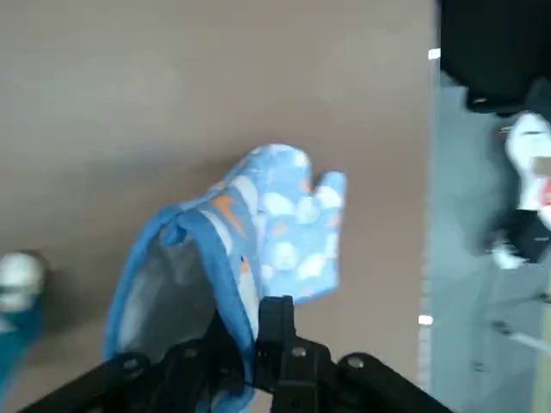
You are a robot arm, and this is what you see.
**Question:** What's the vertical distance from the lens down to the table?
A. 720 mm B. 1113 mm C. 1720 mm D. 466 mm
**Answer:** D

